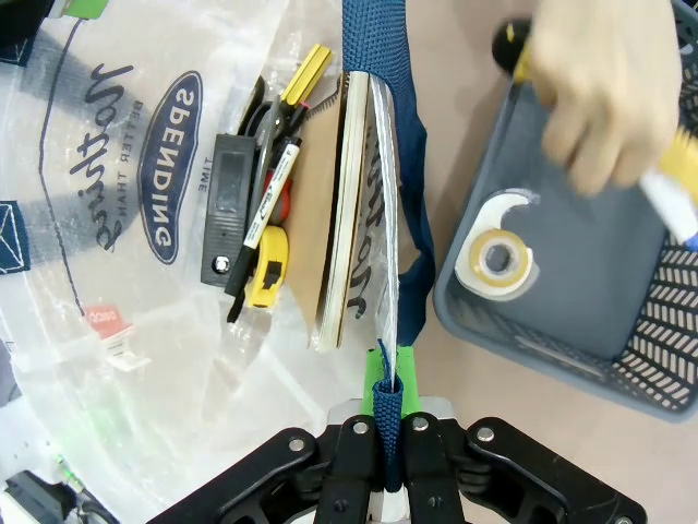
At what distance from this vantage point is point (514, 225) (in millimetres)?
324

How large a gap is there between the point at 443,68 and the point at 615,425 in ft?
1.29

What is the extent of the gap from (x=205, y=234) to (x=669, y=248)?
42.0 cm

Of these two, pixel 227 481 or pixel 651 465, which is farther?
pixel 651 465

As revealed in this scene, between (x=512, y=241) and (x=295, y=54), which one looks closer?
(x=512, y=241)

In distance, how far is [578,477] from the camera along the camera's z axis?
0.242ft

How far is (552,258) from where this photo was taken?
1.053 ft

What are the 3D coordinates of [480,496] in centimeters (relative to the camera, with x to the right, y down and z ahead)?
(3.6, 6.3, 9.3)

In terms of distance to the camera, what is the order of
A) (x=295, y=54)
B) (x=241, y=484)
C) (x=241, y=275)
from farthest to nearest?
1. (x=295, y=54)
2. (x=241, y=275)
3. (x=241, y=484)

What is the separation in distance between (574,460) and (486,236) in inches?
10.09

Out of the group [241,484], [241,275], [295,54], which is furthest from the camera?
[295,54]

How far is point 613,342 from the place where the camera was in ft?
1.04

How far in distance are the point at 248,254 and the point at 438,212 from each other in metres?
0.16

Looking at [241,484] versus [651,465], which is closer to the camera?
[241,484]

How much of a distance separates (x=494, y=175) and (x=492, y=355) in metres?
0.16

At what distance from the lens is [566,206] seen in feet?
1.04

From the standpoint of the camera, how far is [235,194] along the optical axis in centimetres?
29.2

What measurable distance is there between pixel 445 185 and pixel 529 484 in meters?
0.28

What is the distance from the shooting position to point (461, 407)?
13.38 inches

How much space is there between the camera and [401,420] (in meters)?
0.11

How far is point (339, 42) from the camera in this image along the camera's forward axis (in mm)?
332

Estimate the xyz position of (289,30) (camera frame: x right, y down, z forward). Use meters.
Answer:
(-0.059, -0.236, 0.337)

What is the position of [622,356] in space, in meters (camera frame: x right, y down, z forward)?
(0.261, 0.083, 0.309)
